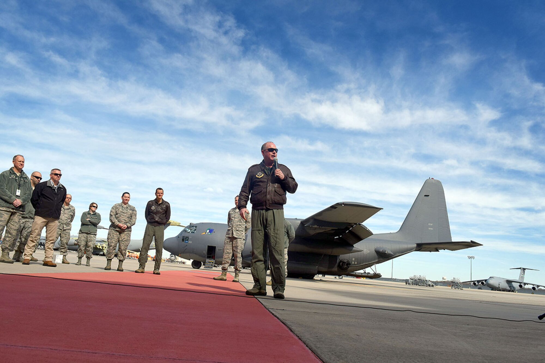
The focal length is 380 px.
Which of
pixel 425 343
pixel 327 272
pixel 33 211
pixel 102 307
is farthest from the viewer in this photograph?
pixel 327 272

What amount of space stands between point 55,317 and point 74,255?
25557 millimetres

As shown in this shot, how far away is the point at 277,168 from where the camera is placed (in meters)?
4.54

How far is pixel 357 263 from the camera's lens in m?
15.2

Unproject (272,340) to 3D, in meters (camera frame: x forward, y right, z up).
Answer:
(1.87, 0.00, -0.78)

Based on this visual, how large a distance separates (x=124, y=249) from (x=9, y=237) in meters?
2.08

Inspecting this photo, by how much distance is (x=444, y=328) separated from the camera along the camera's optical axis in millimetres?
2799

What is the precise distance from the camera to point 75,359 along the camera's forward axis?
1228 mm

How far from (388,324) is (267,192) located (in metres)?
2.24

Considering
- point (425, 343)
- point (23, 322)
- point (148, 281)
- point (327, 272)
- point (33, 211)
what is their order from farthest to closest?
point (327, 272) → point (33, 211) → point (148, 281) → point (425, 343) → point (23, 322)

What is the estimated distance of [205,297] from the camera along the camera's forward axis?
149 inches

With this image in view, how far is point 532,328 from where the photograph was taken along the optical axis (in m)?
3.16

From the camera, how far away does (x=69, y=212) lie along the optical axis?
9789 mm

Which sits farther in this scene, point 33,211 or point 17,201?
point 33,211

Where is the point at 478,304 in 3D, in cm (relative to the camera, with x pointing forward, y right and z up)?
(673, 365, -219)

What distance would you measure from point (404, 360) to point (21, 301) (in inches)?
89.3

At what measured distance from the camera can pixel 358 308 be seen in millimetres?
3887

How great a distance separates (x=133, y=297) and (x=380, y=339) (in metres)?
2.12

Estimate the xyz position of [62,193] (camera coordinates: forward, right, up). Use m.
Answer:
(7.12, -3.94, -0.22)

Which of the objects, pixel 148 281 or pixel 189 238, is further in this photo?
pixel 189 238

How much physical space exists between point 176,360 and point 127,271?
7.55m

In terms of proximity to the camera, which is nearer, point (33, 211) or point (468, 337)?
point (468, 337)

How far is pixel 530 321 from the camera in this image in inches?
149
